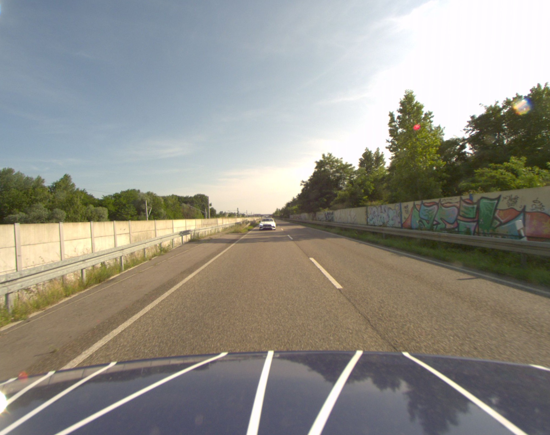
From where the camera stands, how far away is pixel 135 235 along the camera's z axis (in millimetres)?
22397

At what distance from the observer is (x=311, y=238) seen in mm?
18150

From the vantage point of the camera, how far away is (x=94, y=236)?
1678 centimetres

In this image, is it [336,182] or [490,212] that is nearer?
[490,212]

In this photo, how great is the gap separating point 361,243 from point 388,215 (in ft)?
19.1

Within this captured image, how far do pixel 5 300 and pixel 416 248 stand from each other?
12182 millimetres

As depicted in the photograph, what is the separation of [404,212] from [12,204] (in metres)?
76.6

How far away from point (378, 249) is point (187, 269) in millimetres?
8343

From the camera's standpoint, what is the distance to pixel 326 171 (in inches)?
1855

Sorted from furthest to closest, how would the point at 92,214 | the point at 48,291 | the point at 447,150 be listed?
the point at 92,214 > the point at 447,150 > the point at 48,291

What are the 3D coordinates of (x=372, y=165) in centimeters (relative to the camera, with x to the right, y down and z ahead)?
(2015, -1060, 5463)

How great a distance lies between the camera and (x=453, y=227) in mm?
12281

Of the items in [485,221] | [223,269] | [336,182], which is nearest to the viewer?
[223,269]

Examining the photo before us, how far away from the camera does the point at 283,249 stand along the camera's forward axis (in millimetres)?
12876

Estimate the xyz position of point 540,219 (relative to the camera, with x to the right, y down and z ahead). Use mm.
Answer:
(8288, 76, 8308)

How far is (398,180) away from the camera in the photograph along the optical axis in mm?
22586

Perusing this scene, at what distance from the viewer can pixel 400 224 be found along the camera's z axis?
17275 mm

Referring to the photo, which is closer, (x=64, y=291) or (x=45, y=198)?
(x=64, y=291)

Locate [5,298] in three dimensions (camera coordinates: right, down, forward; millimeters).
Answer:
(-4303, 1284, 4105)

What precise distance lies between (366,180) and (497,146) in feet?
77.3

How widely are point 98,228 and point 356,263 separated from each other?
55.1ft

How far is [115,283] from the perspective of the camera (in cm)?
702

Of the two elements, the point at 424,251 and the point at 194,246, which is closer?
the point at 424,251
